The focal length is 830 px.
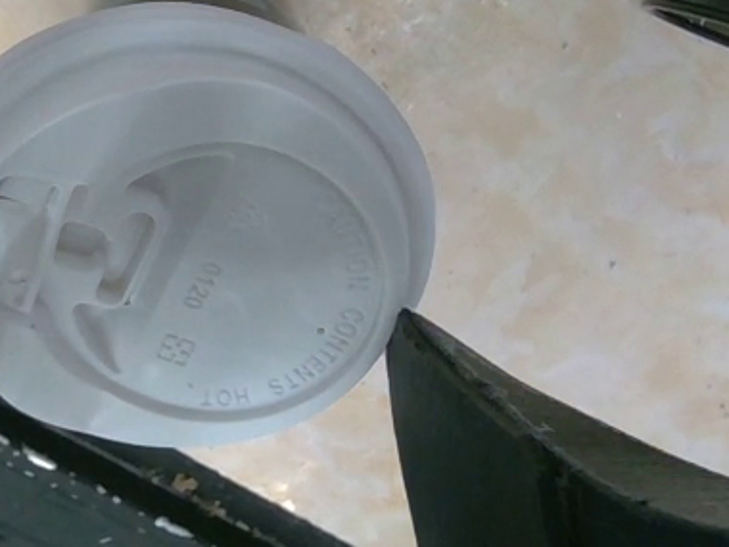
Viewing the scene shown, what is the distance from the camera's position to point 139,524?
33.2 centimetres

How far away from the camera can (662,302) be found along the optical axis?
1.013 ft

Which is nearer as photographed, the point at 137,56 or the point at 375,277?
the point at 137,56

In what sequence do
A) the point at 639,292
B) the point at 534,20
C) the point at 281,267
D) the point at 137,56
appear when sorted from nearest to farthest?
the point at 137,56
the point at 281,267
the point at 534,20
the point at 639,292

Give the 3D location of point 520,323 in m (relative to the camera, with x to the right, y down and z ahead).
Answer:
(0.052, 0.017, 0.304)

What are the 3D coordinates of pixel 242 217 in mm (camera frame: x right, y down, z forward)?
(-20, -9, 134)

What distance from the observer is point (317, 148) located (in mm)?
130

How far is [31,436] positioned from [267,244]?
0.207 m

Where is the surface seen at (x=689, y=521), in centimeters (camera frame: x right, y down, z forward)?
(2.4, 1.9, 7.0)

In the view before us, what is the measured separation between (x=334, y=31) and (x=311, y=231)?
0.374ft

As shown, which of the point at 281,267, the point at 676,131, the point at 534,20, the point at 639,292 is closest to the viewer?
the point at 281,267

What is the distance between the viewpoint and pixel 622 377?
32.6 cm

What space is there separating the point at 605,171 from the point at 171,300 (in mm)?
175

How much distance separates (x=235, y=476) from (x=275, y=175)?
0.726 feet

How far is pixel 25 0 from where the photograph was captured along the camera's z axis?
21.1cm

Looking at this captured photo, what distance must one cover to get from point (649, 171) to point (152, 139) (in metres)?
0.197

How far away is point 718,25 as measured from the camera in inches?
7.58

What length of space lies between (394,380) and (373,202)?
33 millimetres

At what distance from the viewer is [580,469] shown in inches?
3.44

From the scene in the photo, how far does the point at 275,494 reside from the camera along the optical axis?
335 millimetres

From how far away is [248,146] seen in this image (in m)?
0.126

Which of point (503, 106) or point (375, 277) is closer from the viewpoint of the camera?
point (375, 277)

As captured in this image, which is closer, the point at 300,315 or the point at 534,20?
the point at 300,315
